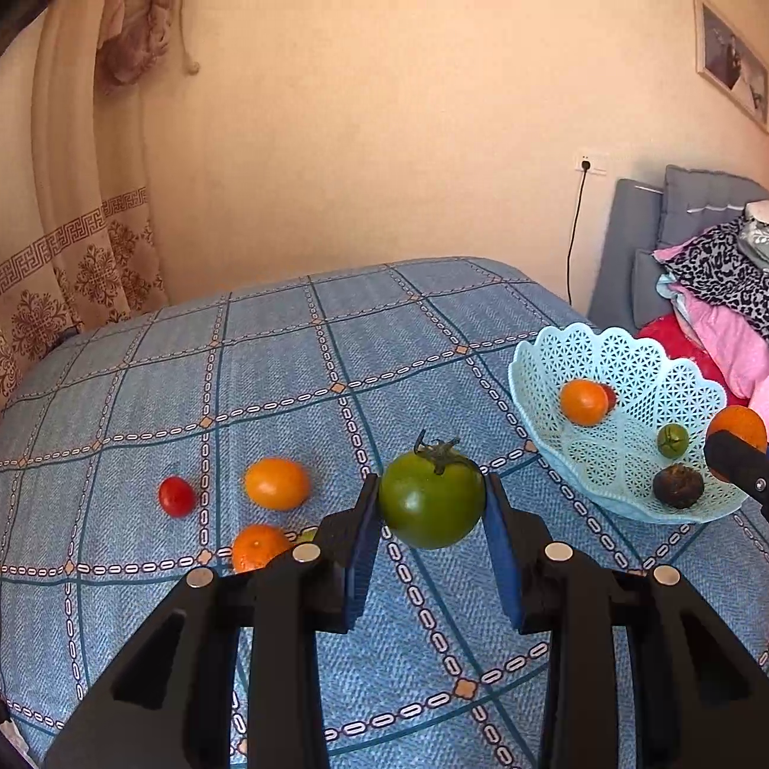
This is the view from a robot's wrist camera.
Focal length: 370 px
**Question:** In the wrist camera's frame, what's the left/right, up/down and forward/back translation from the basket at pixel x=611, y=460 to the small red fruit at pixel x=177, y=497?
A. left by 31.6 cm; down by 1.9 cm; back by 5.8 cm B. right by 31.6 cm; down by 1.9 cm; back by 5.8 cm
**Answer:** A. left by 31.6 cm; down by 1.9 cm; back by 5.8 cm

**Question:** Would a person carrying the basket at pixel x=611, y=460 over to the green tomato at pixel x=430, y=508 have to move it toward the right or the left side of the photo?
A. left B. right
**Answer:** A. left

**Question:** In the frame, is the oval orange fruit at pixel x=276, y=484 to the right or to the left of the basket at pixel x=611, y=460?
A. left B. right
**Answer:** A. left

